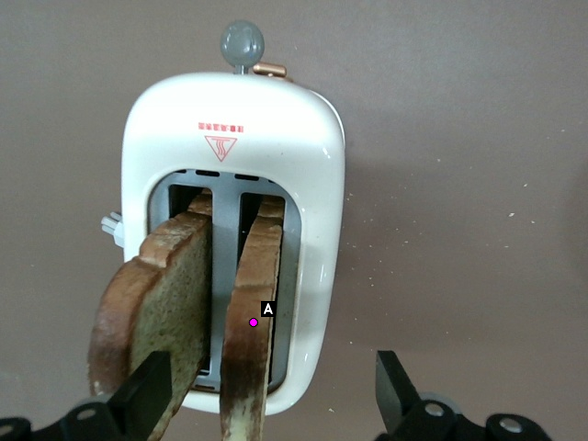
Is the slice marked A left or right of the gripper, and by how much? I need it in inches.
Left 0.3in.
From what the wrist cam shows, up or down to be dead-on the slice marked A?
Up.
